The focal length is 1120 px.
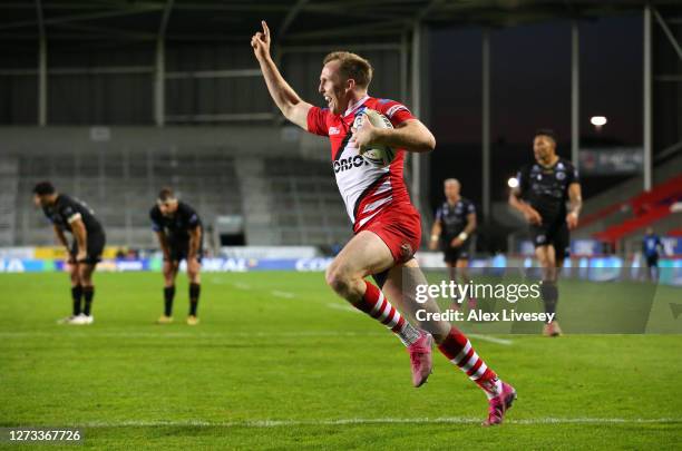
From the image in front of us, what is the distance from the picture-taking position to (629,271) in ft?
93.0

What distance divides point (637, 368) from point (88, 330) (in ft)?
25.1

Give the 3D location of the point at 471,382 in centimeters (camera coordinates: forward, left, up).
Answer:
(916, -107, -128)

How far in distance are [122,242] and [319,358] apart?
38.4 meters

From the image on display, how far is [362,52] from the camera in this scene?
178ft

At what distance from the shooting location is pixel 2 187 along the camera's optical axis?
50.2 meters

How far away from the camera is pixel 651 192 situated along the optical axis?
4806 centimetres

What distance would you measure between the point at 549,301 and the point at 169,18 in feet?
136

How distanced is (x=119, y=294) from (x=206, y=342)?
39.1 ft

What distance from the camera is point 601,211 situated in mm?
54312

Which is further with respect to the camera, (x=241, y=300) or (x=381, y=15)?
(x=381, y=15)

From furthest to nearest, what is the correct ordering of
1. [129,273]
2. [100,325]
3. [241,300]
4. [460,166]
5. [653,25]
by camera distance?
[460,166]
[653,25]
[129,273]
[241,300]
[100,325]

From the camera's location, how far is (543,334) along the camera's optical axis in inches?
546

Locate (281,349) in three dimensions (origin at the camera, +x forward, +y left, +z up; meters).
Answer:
(12.31, 0.65, -1.36)

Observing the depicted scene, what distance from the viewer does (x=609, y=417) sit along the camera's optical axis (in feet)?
24.2

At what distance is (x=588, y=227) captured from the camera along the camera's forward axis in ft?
168

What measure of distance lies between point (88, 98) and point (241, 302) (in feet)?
120

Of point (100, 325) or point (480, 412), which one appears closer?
point (480, 412)

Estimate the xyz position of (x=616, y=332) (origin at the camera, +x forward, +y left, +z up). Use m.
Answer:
(10.80, -2.66, -1.03)

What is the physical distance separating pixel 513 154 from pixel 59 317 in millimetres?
58078

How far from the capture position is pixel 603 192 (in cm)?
5750

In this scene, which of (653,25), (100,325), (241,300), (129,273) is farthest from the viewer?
(653,25)

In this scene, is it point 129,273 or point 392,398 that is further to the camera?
point 129,273
